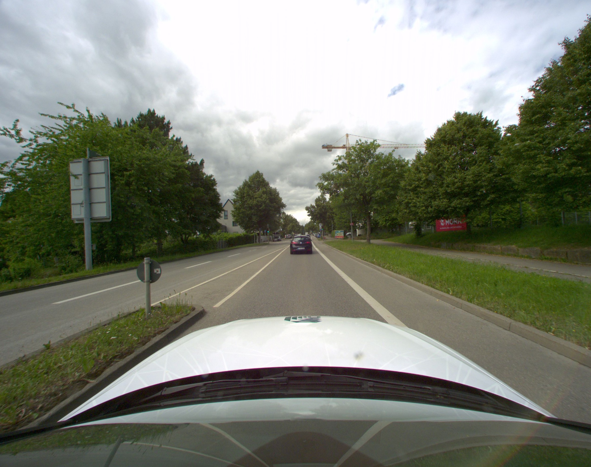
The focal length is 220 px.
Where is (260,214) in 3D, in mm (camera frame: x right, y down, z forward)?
(-6635, -2848, 37098)

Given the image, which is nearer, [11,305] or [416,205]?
[11,305]

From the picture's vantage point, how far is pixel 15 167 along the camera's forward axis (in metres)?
14.0

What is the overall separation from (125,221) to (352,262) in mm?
16312

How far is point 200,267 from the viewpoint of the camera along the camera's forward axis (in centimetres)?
1146

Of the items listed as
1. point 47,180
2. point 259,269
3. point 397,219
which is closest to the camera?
point 259,269

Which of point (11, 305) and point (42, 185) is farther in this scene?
point (42, 185)

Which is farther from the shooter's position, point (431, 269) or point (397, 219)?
point (397, 219)

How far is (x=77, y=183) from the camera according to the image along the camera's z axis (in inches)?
480

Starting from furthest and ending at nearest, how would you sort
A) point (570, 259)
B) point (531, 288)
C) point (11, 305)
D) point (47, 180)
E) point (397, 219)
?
point (397, 219)
point (47, 180)
point (570, 259)
point (11, 305)
point (531, 288)

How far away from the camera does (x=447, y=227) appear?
79.1 ft

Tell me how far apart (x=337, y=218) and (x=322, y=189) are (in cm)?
2142

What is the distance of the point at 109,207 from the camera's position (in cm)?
1211

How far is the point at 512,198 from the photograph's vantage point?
1632 cm

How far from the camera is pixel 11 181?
45.0 feet

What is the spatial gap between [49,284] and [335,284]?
11.2 m

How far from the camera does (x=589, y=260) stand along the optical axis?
31.7ft

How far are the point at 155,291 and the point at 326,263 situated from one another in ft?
23.8

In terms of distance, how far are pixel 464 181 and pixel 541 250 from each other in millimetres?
5950

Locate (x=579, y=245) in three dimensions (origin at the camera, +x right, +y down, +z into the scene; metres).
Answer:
(13.27, 0.60, 10.49)

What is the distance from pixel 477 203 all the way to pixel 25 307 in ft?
73.7

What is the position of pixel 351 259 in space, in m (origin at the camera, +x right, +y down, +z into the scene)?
(2.97, 1.56, 12.79)

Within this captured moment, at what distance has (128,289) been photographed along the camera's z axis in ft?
22.6
